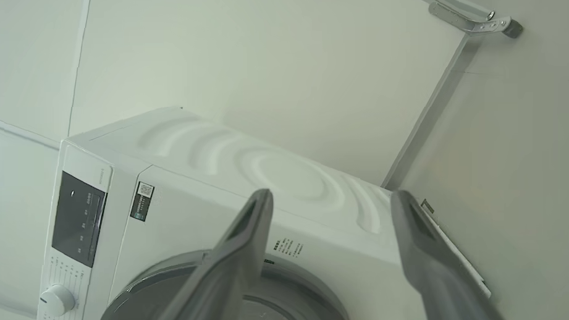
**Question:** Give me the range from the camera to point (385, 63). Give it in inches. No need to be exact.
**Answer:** 38 in.

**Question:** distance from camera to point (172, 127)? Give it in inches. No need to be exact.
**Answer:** 28 in.

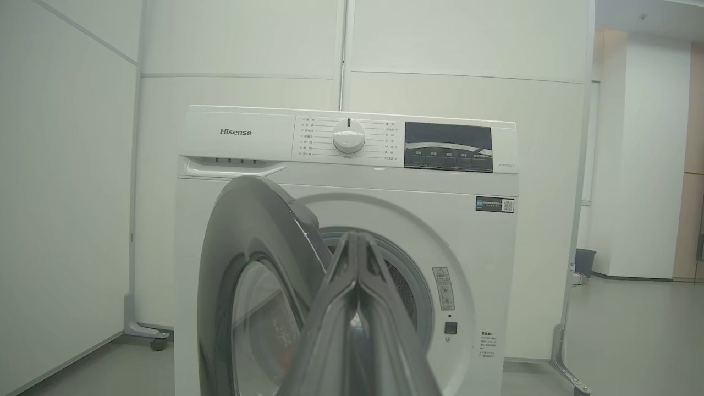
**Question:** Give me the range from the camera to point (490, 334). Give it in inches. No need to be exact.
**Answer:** 18 in.

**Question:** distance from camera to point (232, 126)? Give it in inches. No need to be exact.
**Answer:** 18 in.

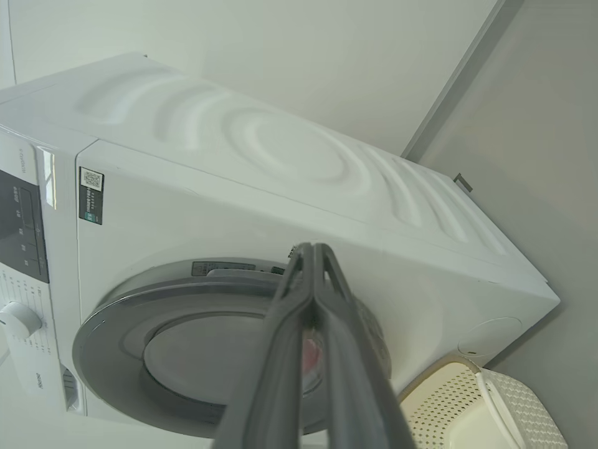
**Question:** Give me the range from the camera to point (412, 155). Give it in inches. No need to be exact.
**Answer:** 39 in.

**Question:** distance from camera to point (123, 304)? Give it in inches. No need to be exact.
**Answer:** 14 in.

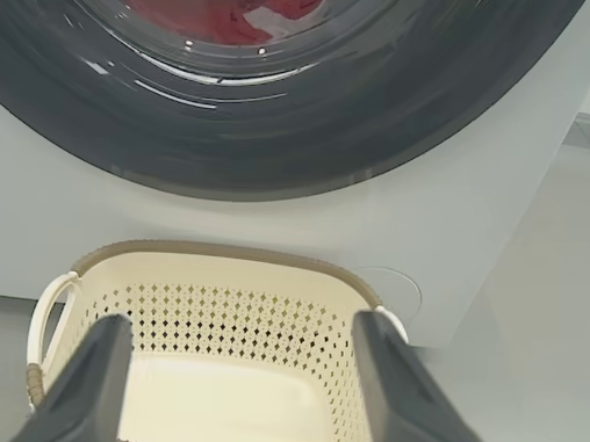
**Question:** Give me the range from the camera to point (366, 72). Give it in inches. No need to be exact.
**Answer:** 16 in.

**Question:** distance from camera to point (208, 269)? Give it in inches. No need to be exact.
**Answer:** 21 in.

